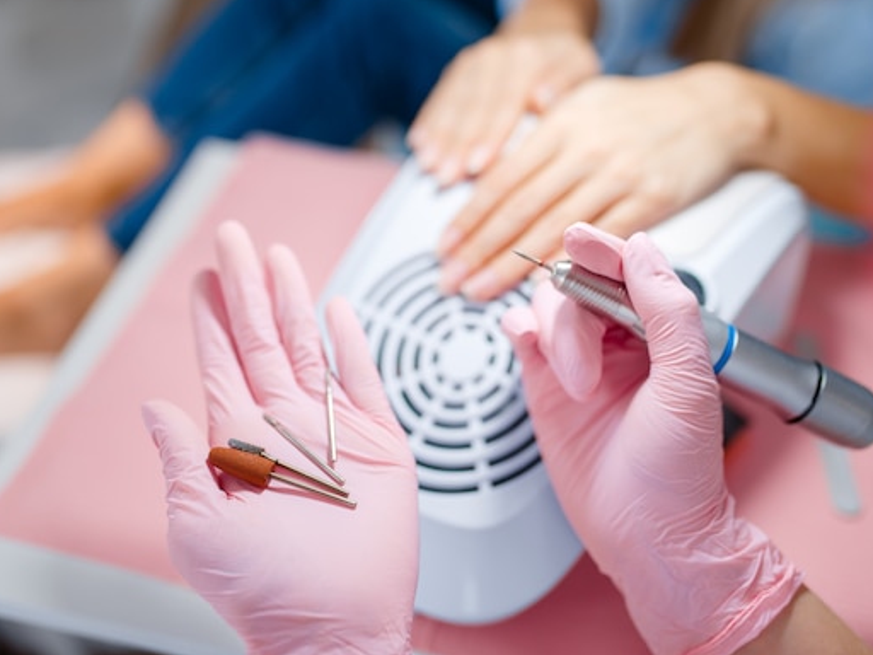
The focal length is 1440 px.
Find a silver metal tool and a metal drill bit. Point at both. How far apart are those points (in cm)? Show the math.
Silver metal tool: pixel (754, 365), depth ~ 53.3 cm
Metal drill bit: pixel (263, 471), depth ~ 52.1 cm
Gap in the image plane ~ 18.4 cm
Depth gap = 53.3 - 52.1 = 1.2 cm
Straight-line distance = sqrt(gap in the image plane**2 + depth gap**2) = sqrt(18.4**2 + 1.2**2) = 18.4 cm
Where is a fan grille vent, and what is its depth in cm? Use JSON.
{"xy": [450, 379], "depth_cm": 56.8}
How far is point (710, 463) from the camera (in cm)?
53.1
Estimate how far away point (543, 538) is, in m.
0.565
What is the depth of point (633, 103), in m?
0.649
